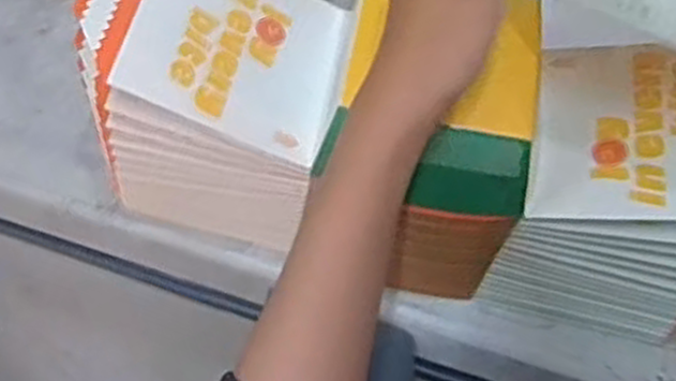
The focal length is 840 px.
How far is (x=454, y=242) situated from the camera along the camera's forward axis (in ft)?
1.45

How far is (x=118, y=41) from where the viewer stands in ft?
1.31

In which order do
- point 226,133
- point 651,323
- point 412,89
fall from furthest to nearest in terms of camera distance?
point 651,323, point 226,133, point 412,89

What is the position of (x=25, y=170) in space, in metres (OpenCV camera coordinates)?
(-0.194, -0.013, 0.509)

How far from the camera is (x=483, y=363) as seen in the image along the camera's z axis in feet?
1.68

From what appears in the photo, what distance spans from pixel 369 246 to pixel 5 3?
0.39 metres

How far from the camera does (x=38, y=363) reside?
2.439ft

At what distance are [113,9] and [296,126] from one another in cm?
10.9

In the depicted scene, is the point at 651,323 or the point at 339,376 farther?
the point at 651,323

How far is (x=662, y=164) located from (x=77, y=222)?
0.34m

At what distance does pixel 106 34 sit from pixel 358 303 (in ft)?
0.59

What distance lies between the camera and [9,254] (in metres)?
0.58

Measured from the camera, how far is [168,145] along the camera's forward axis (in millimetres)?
430

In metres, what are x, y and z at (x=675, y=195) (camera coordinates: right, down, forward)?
(0.156, 0.002, 0.405)

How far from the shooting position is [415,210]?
41.7cm

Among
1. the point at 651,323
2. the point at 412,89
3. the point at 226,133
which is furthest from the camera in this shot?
the point at 651,323

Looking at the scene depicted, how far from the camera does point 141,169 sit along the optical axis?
45.9 centimetres

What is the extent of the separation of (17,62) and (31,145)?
85mm

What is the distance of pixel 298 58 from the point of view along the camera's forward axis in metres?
0.45

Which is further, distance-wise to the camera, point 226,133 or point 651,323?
point 651,323

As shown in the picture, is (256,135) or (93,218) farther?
(93,218)

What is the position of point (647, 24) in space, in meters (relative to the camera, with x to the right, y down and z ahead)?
(0.128, -0.070, 0.359)

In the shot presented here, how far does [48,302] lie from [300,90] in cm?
30.6
